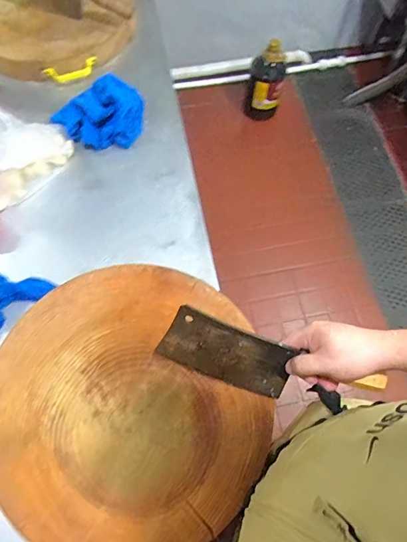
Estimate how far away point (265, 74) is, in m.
1.641
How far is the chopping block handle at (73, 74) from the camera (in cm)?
85.3
